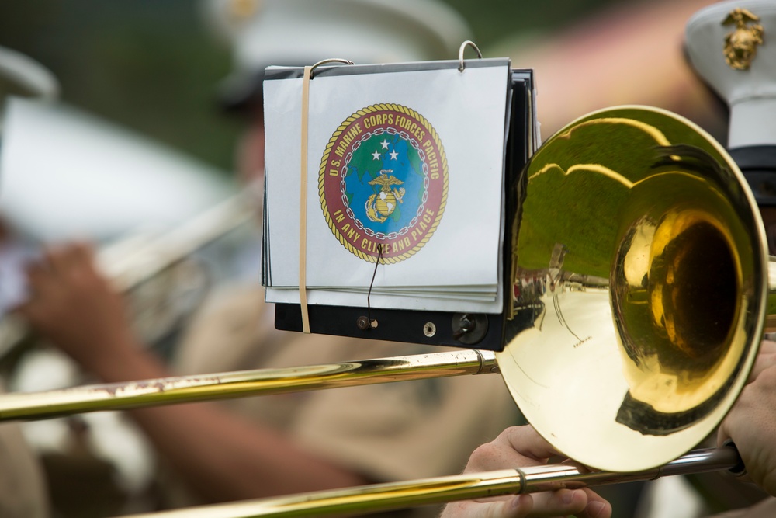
**Hey, how wide's the stack of paper? Report lengths in cm.**
about 15.4 cm

**Give an estimate of the distance between the stack of paper at (389, 185) and the brass trombone bell at (633, 290). Report lengths in cm.**
about 17.3 cm

**how far away is the brass trombone bell from the camera in this shot
Report lengths in cm.**
about 81.5 cm

